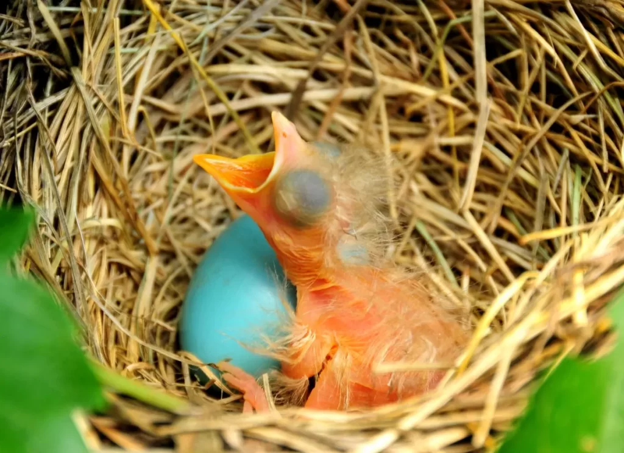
- the blue egg at (234, 298) breadth: 1 inch
